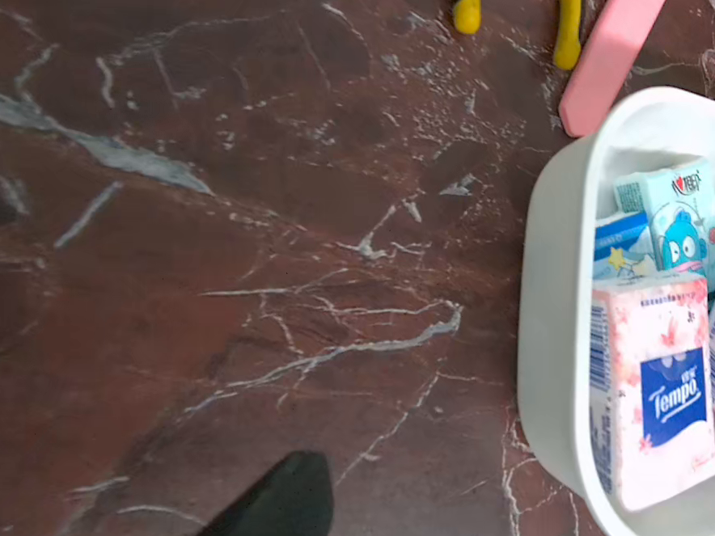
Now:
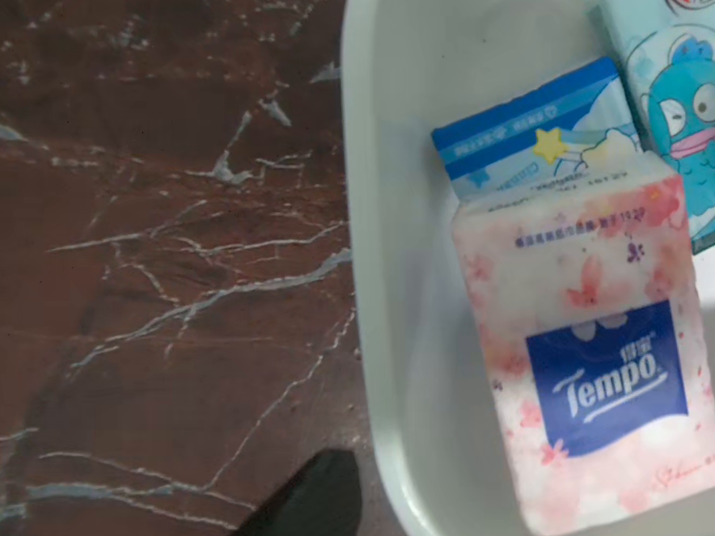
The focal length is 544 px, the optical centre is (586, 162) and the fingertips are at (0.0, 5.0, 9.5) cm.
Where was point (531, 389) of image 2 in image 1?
[639, 397]
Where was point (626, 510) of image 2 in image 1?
[676, 487]
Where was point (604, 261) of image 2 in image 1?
[678, 320]
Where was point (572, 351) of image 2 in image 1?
[660, 373]
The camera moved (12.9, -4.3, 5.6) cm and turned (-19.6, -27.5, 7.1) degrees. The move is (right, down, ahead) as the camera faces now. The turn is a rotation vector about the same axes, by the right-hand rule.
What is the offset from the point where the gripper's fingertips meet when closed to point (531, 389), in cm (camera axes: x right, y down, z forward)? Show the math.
In image 1: (639, 397)
Lens distortion: small
Without the rotation = (639, 397) rotated by (19.6, 27.5, -7.1) degrees = (945, 192)
Shift in x = 945 - 531 = 414 px
Pixels from centre = 945 - 586 = 359 px
Depth = (focal length × move right - pixels from centre × move ahead) / shift = (544 × 12.9 - 359 × 5.6) / 414 = (7017.6 - 2010.4) / 414 = 5007.2 / 414 = 12.1 cm
Right of the camera ≈ -1.2 cm
Down from the camera ≈ 4.7 cm
Offset = (right, down, depth) - fingertips = (-1.2, 4.7, 12.1) - (0.0, 5.0, 9.5) = (-1.2, -0.3, 2.6) cm
Would the fingertips close on that exact spot? no
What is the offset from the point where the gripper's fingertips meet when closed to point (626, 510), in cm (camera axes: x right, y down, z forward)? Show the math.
In image 1: (676, 487)
Lens distortion: small
Without the rotation = (676, 487) rotated by (19.6, 27.5, -7.1) degrees = (993, 281)
Shift in x = 993 - 626 = 367 px
Pixels from centre = 993 - 586 = 407 px
Depth = (focal length × move right - pixels from centre × move ahead) / shift = (544 × 12.9 - 407 × 5.6) / 367 = (7017.6 - 2279.2) / 367 = 4738.4 / 367 = 12.9 cm
Right of the camera ≈ 0.9 cm
Down from the camera ≈ 7.7 cm
Offset = (right, down, depth) - fingertips = (0.9, 7.7, 12.9) - (0.0, 5.0, 9.5) = (0.9, 2.7, 3.4) cm
Would the fingertips close on that exact spot? no
